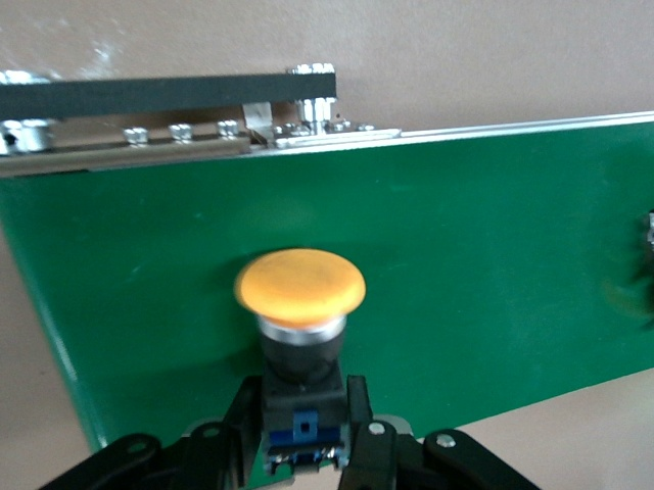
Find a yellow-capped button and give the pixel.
(300, 283)

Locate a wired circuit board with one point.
No wired circuit board in this image

